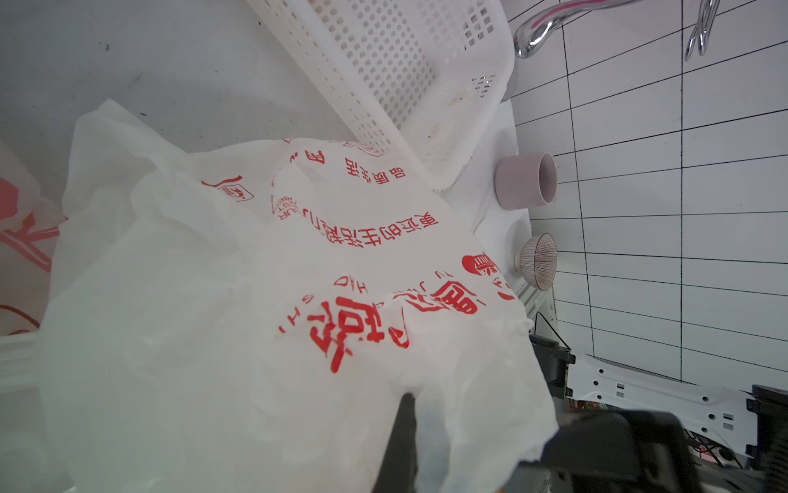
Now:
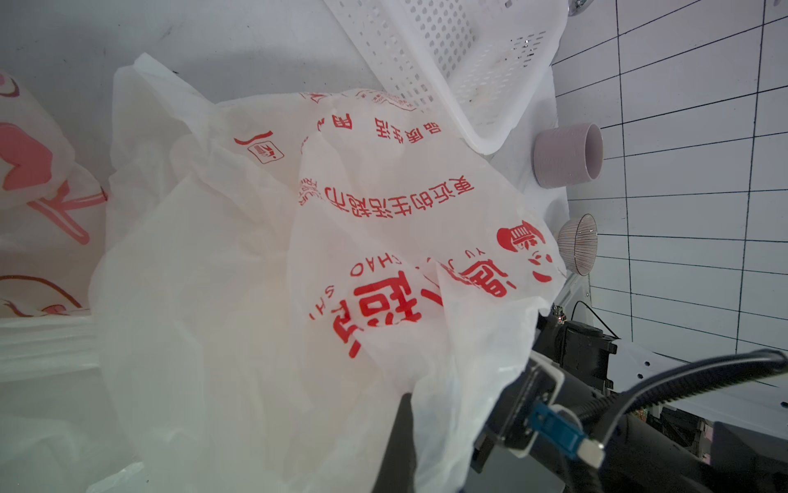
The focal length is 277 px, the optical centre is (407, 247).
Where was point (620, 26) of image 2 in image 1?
[569, 67]
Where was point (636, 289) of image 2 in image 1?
[594, 302]
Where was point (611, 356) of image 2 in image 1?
[570, 366]
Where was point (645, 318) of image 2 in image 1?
[603, 329]
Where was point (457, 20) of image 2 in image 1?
[419, 60]
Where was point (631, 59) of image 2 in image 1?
[579, 95]
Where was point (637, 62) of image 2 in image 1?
[585, 98]
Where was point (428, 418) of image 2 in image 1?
moved
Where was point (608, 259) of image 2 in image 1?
[569, 274]
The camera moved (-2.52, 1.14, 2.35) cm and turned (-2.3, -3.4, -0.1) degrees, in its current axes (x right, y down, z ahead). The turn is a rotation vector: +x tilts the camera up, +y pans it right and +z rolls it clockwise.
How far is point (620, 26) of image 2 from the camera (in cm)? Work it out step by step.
Match in image 1: (569, 67)
Lens distortion: small, but non-square pixels can throw off triangulation
Depth ≈ 47.9 cm
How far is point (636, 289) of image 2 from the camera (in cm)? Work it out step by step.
Match in image 1: (594, 302)
Lens distortion: small
Corrected for the turn = (594, 302) rotated by (2.3, 3.4, 0.1) degrees = (617, 293)
Shift in x = 617 - 636 = -19 px
Pixels from centre = 617 - 407 = 210 px
Depth = (focal length · move right - pixels from centre · move ahead) / shift = (277 · (-2.52) - 210 · 2.35) / (-19) = (-698.04 - 493.5) / (-19) = -1191.54 / (-19) = 62.7 cm
